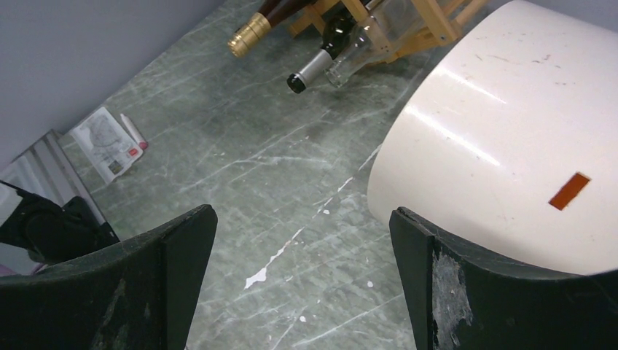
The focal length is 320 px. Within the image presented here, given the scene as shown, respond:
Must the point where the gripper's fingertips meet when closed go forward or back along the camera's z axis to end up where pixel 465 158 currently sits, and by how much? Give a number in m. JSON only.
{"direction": "forward", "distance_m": 0.049}

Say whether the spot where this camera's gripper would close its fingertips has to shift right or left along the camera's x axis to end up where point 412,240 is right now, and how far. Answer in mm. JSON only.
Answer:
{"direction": "right", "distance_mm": 42}

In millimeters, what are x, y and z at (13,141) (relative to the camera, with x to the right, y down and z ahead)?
(-580, -61, 603)

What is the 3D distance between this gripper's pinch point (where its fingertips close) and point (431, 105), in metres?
0.123

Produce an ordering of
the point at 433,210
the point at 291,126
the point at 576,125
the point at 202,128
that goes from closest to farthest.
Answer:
the point at 576,125
the point at 433,210
the point at 291,126
the point at 202,128

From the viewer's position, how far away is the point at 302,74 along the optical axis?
0.445 metres

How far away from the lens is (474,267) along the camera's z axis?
2.90 inches

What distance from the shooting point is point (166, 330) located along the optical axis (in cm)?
10.1

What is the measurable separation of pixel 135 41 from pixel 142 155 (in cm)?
25.9

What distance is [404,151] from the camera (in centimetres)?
22.4

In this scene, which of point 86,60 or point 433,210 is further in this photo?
point 86,60

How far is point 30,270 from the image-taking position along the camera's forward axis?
50.4 centimetres

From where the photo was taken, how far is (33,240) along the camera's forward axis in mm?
385

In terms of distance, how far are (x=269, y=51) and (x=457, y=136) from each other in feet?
1.602

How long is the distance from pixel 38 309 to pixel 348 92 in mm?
507

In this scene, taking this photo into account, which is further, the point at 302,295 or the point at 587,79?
the point at 302,295

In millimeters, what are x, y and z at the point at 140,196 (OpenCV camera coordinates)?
(-291, 38, 524)

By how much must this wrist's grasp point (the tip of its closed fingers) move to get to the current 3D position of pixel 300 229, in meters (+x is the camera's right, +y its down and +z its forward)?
(-0.014, 0.059, 0.295)

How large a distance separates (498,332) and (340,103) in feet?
1.573

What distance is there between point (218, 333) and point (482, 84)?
408mm

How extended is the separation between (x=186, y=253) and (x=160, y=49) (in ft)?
2.299

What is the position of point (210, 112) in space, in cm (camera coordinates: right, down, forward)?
(-18.7, -11.0, 56.9)

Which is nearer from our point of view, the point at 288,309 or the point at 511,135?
the point at 511,135

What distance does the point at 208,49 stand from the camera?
2.106 ft

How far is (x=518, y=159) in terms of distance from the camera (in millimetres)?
183

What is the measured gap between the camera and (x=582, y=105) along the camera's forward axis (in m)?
0.177

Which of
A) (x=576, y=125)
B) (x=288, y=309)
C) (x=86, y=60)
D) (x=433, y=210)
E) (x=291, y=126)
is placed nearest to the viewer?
(x=576, y=125)
